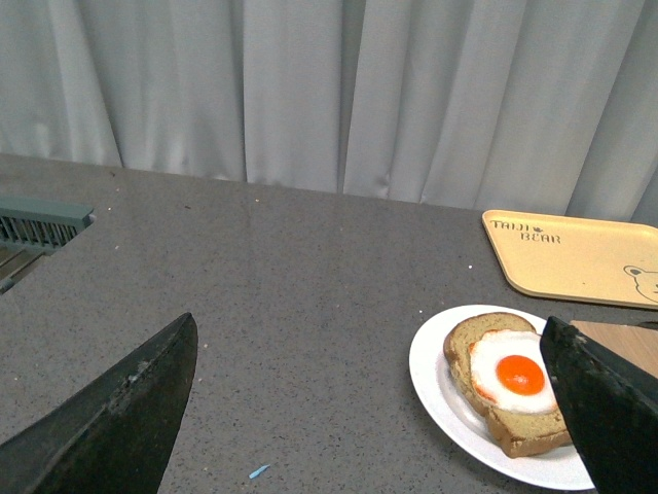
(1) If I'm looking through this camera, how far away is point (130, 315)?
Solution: 466 mm.
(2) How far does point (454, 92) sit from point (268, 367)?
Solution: 487 mm.
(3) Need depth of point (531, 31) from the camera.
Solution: 573 mm.
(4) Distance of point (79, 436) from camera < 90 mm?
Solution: Yes.
